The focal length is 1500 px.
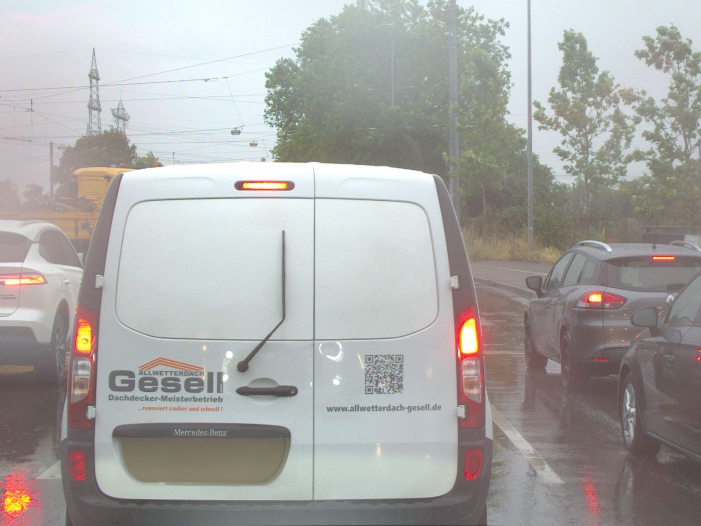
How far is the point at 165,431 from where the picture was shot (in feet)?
18.9

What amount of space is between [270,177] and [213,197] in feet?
0.78

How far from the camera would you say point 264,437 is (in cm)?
575

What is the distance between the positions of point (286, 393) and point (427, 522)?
2.39ft

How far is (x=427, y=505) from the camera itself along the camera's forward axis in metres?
5.79

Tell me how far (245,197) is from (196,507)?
1190 millimetres

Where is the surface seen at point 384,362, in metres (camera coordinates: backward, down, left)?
(-5.78, 0.38, -0.13)

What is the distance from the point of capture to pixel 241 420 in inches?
227

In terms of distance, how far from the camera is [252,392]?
5.78 m

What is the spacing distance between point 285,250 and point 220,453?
81 centimetres

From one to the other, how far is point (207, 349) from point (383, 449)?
78 cm

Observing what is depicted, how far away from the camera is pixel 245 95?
5865mm

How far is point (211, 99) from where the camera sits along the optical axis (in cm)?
580

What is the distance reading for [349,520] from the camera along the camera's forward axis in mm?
5703

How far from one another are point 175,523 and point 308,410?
66 cm

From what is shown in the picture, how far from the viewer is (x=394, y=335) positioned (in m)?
5.77

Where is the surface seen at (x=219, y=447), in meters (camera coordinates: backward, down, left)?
(-5.77, 0.70, 0.50)

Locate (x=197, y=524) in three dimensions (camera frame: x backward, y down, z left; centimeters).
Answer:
(-572, 99, 58)
